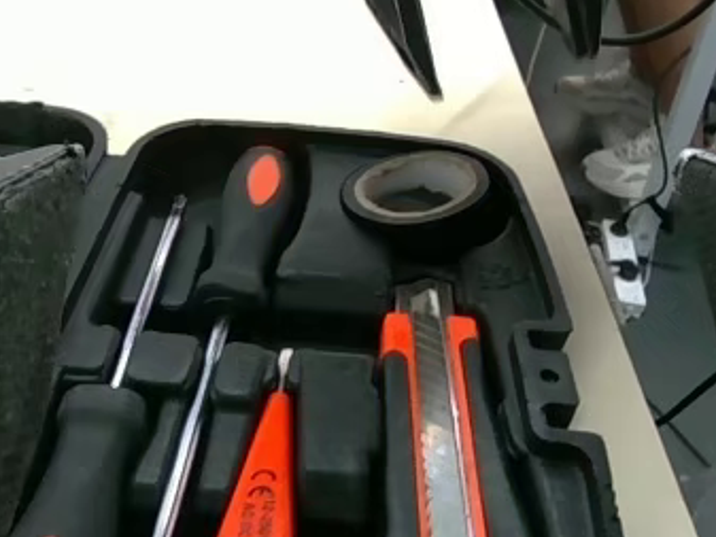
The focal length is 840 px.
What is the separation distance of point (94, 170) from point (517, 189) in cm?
15.1

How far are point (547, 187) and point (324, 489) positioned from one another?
22.5cm

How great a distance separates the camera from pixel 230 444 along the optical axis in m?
0.21

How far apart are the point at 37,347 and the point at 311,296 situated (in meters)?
0.18

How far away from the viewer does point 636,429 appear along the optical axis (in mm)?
265

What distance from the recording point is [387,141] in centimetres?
32.1

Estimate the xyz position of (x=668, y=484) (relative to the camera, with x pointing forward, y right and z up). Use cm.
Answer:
(24.7, 9.0, -6.3)

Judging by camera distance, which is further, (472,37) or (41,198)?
(472,37)

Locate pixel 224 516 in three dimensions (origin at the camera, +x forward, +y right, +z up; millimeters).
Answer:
(194, -31, -57)

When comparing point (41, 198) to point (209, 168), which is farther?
point (209, 168)

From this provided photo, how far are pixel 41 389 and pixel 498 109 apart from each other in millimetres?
398

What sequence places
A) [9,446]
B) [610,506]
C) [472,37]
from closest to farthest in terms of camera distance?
[9,446], [610,506], [472,37]

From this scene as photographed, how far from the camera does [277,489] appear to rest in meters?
0.20

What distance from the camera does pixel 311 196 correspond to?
11.97 inches

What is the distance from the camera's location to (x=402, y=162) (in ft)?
1.03

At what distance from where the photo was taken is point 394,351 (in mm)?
238

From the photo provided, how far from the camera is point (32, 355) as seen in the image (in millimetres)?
81

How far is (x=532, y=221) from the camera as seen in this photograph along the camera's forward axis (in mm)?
288

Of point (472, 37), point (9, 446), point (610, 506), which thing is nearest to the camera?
point (9, 446)

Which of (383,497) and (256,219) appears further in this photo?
(256,219)

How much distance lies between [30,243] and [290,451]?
0.462 ft

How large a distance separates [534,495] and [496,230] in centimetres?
11.7

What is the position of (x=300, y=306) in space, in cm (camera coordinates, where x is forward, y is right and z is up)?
(25.8, -1.8, -1.1)
